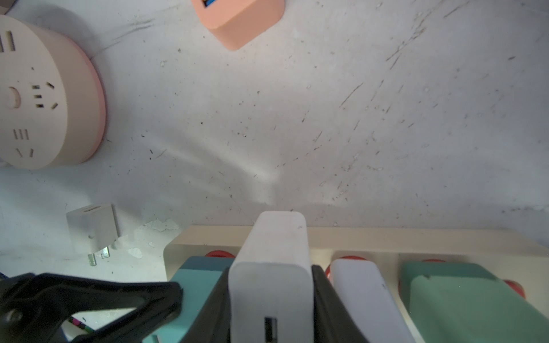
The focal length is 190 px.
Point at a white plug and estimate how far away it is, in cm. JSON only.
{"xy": [271, 286], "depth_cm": 7.0}
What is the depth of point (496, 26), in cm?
10.4
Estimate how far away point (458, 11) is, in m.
0.106
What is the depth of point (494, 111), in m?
0.112
